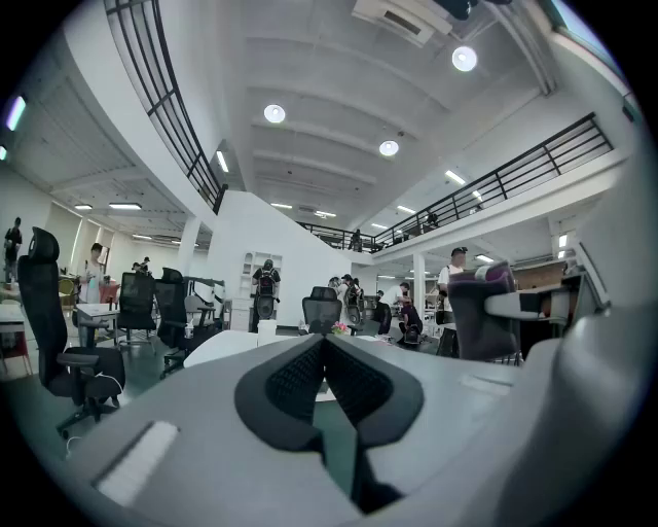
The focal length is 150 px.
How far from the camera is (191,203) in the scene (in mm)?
2445

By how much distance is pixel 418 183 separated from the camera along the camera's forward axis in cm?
563.3

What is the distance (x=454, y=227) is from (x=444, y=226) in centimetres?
32.3

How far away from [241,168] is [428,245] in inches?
264.02

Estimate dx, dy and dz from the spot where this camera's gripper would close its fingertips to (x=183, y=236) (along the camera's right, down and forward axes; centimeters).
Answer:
(-298.4, -56.4, 246.8)

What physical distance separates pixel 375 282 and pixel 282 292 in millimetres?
5485

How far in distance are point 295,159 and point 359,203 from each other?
4232 millimetres

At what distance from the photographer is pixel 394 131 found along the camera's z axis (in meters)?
4.21

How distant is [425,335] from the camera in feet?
10.81

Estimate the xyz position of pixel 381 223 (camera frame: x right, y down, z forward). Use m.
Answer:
(3.584, -2.295, 9.242)

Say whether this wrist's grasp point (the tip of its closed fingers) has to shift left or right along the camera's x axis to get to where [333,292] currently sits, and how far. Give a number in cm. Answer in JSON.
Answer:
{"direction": "right", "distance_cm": 10.6}

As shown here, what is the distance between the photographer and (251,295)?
137.02 inches

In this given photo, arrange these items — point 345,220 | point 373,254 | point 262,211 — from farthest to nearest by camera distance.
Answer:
point 345,220, point 373,254, point 262,211

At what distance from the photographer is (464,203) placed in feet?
10.66

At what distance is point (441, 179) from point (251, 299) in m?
8.00

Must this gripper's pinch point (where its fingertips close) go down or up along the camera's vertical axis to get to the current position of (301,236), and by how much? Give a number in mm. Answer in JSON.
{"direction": "up", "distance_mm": 731}

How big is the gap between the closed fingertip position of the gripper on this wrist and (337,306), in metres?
1.90

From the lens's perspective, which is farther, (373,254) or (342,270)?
(373,254)

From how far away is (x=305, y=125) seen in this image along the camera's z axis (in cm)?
437.6

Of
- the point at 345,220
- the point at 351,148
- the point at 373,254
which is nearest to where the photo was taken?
the point at 351,148

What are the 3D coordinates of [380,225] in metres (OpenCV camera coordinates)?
(3.620, -2.228, 9.531)

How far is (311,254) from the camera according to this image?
13.978 feet

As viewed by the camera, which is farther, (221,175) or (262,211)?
(221,175)

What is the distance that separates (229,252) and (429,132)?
7.12 meters

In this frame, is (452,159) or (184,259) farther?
(452,159)

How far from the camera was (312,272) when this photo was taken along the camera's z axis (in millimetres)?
4178

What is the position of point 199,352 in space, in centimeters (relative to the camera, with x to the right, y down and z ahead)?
(-59.0, 43.7, 55.0)
